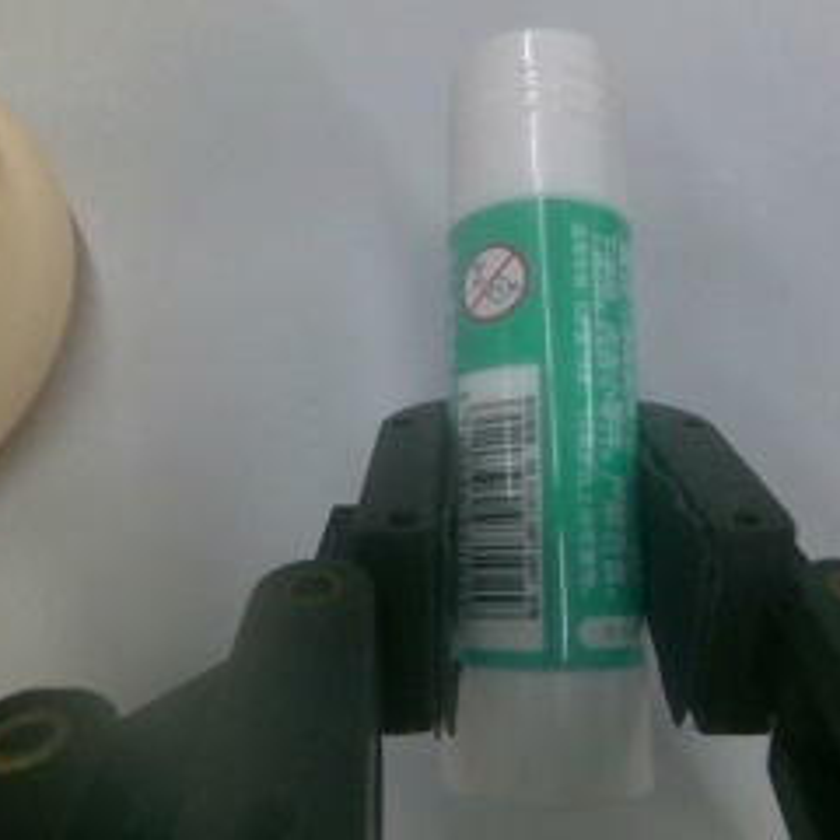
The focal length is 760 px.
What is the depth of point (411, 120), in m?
0.165
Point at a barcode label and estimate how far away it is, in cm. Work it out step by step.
Pixel: (502, 589)
Edge pixels: (500, 369), (500, 649)
Size in the image = 649 - 369 = 280 px
Physical size ~ 3.1 cm
Depth = focal length * physical size / size in the image = 760 * 3.1 / 280 = 8.4 cm
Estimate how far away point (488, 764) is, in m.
0.080
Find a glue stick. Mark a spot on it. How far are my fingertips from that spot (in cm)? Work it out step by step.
Where the fingertips would meet: pixel (531, 462), depth ~ 11.2 cm
Glue stick: pixel (547, 743), depth ~ 7.8 cm
Forward = object depth - fingertip depth = 7.8 - 11.2 = -3.4 cm
Right of the fingertips ~ -0.1 cm
Down from the fingertips ~ 2.7 cm
Distance = sqrt(forward**2 + right**2 + down**2) = sqrt((-3.4)**2 + (-0.1)**2 + 2.7**2) = 4.3 cm
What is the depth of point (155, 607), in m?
0.131
